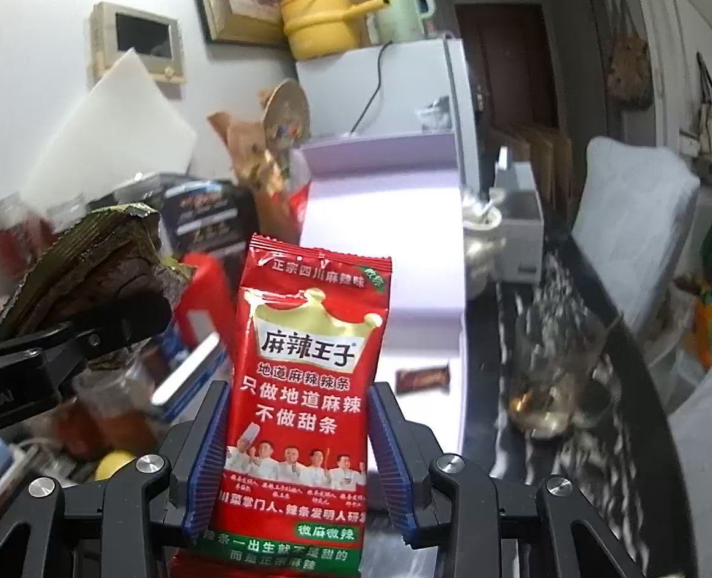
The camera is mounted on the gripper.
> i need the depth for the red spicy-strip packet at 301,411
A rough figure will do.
11 cm
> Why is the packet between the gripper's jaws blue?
It's not blue; it's mainly red.
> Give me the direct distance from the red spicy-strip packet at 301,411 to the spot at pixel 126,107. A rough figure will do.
63 cm
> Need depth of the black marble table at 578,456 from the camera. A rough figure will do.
30 cm
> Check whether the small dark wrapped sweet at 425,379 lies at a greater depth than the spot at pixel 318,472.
yep
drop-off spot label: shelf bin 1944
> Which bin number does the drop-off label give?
The label gives bin number 1944.
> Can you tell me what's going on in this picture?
A gripper holds a snack packet with Chinese writing in front of an open pale box on a cluttered dark marbled table.
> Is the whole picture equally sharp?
No, the packet in the gripper is fairly clear, while much of the background looks soft and blurry.
